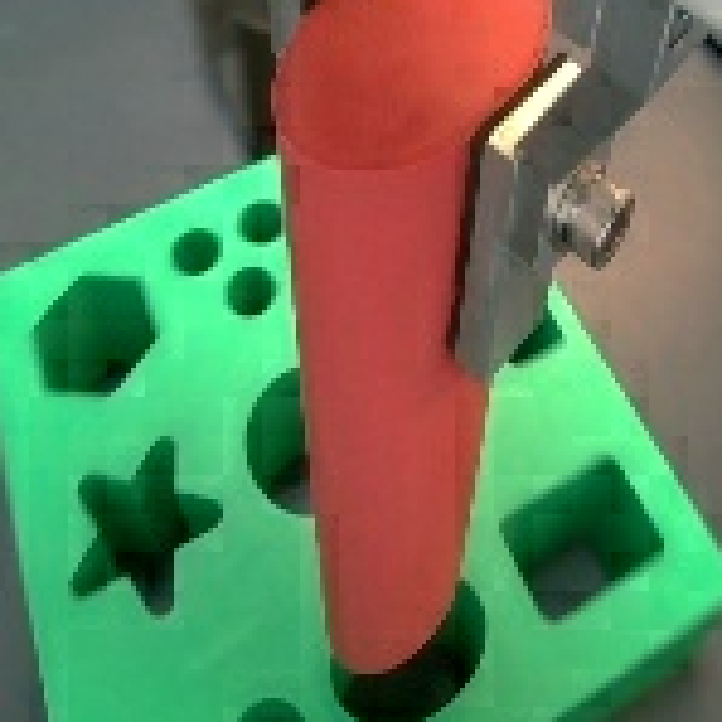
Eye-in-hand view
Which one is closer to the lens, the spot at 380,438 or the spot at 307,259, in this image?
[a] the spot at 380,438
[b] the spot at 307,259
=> [b] the spot at 307,259
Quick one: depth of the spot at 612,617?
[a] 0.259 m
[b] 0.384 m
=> [a] 0.259 m
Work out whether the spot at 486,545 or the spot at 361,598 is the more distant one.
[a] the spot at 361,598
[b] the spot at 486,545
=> [b] the spot at 486,545
